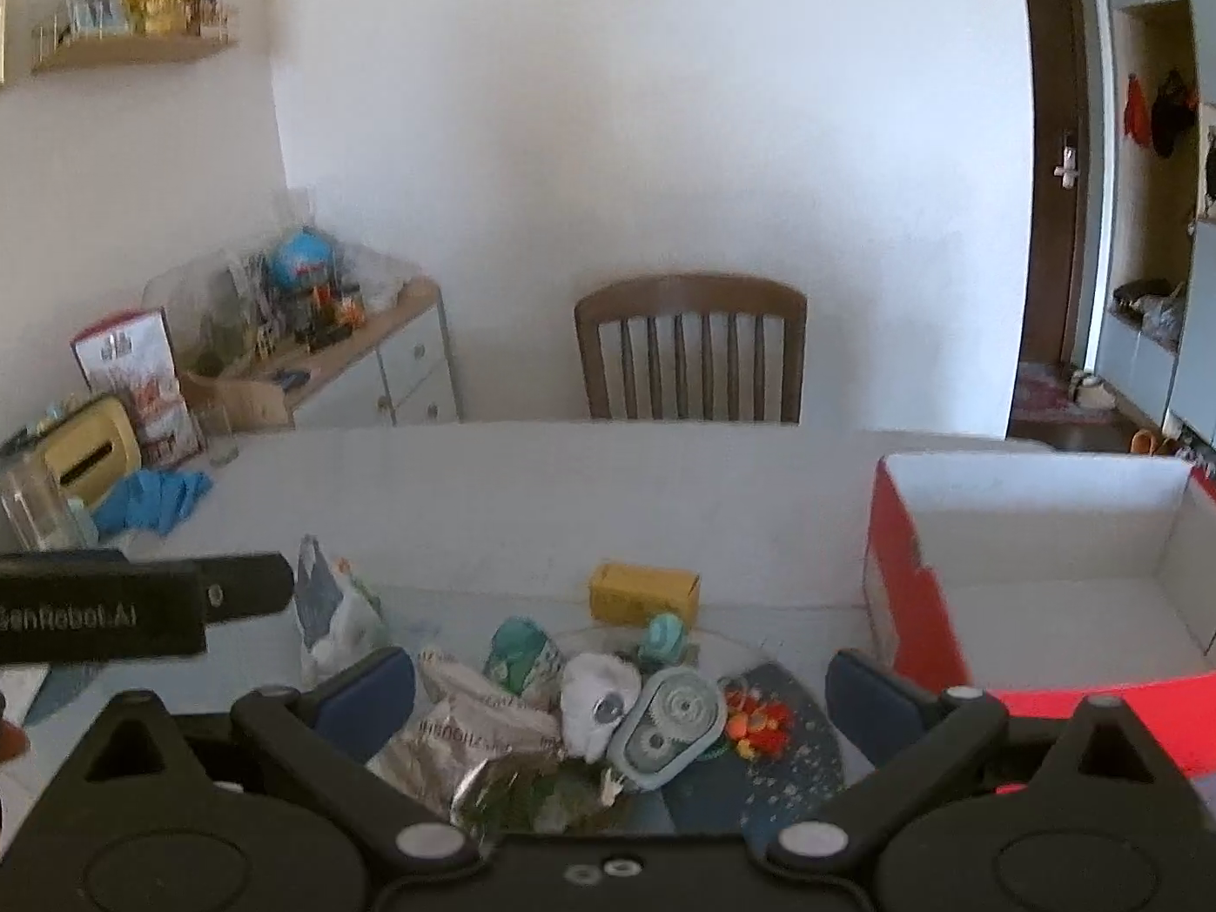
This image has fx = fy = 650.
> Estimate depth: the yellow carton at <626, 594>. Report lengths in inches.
17.3 in
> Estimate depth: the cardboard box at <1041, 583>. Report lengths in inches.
16.9 in
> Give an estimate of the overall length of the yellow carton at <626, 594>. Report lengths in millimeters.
75 mm
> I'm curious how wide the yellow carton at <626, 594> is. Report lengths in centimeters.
4.1 cm
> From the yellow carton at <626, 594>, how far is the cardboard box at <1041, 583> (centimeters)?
32.7 cm
